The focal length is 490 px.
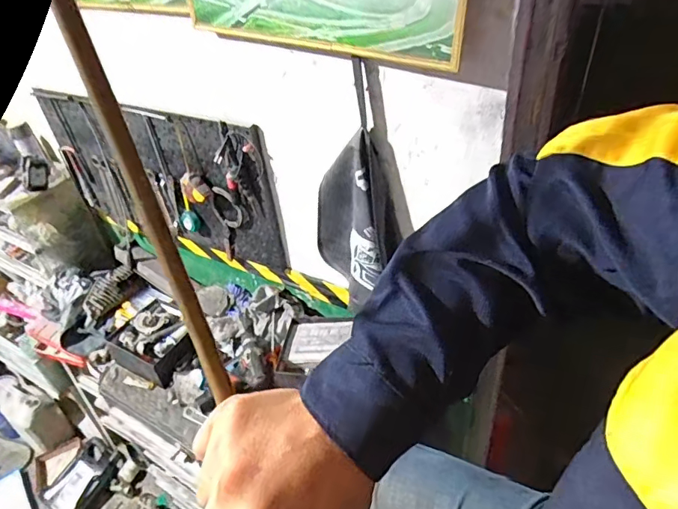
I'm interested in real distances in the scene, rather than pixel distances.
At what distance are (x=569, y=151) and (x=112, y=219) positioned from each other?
1816mm

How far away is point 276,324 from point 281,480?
1143 mm

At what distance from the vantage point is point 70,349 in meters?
1.653

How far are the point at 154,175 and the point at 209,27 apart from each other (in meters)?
0.574

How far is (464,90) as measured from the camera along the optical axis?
33.08 inches

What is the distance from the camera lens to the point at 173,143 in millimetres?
1329

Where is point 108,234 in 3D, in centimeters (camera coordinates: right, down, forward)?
(-88.2, -7.6, 188.5)

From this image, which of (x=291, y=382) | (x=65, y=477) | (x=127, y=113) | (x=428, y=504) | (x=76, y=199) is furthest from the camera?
(x=65, y=477)

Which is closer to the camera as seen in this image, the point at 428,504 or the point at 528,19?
the point at 428,504

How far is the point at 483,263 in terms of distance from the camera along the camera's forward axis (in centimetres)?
30.9

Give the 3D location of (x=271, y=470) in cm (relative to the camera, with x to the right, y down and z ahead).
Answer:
(-3.7, 11.7, 26.7)

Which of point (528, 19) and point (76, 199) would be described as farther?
point (76, 199)

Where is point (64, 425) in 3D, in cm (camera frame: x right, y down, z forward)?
(-130.3, 81.2, 234.2)

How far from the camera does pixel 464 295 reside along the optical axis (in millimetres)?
312

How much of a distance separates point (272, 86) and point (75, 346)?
1141 millimetres

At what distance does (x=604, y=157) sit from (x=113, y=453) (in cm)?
262.6

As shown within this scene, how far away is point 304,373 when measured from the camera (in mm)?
1249

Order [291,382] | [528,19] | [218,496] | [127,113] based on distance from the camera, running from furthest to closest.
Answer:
[127,113] > [291,382] > [528,19] > [218,496]

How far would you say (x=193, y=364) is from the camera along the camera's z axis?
137.7 cm

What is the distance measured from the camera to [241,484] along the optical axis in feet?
0.863

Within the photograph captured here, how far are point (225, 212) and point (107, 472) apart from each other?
1568 mm

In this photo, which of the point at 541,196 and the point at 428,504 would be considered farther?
the point at 428,504

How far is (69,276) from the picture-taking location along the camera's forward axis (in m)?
1.775
